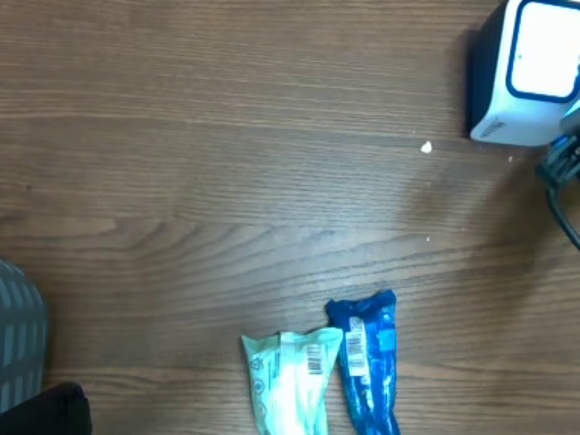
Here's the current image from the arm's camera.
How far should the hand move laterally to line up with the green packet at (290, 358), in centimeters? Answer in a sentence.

The lateral move that lines the hand up with the green packet at (290, 358) is 4.2 centimetres left.

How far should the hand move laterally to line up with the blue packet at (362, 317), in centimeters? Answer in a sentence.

The lateral move that lines the hand up with the blue packet at (362, 317) is 1.7 centimetres right.

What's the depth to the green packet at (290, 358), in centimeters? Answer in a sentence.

The green packet at (290, 358) lies at roughly 39.7 centimetres from the camera.

